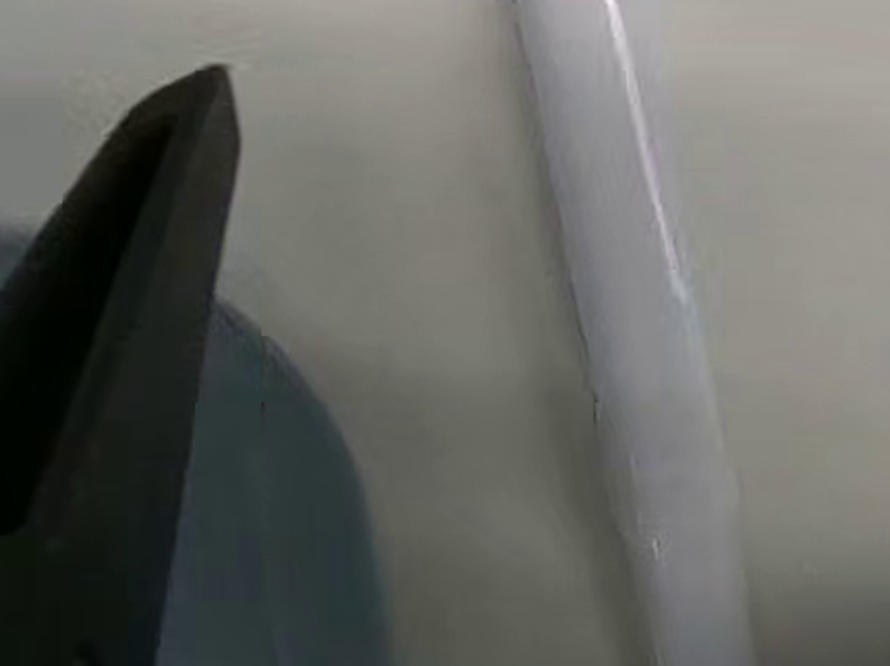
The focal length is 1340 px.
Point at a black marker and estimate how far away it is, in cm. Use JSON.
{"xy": [594, 133], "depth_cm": 17.9}
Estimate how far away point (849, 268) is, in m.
0.198
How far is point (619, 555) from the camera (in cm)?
19.2
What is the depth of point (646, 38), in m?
0.186
